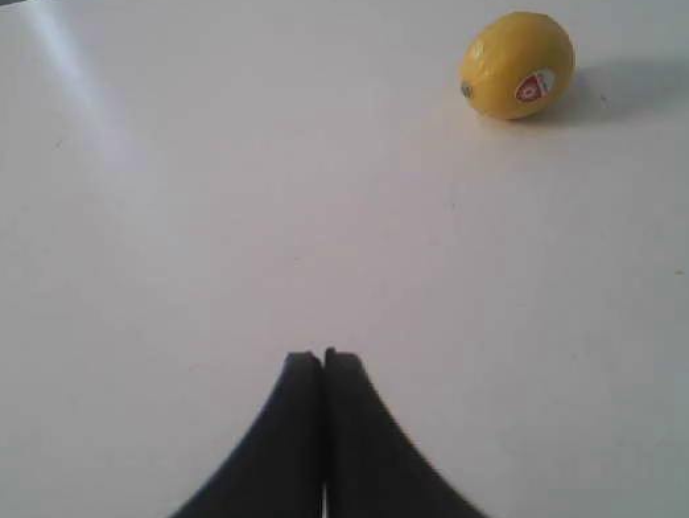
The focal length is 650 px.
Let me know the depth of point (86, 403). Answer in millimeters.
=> about 281 millimetres
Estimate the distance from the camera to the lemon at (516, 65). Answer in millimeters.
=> about 344 millimetres
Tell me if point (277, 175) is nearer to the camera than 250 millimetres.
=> nope
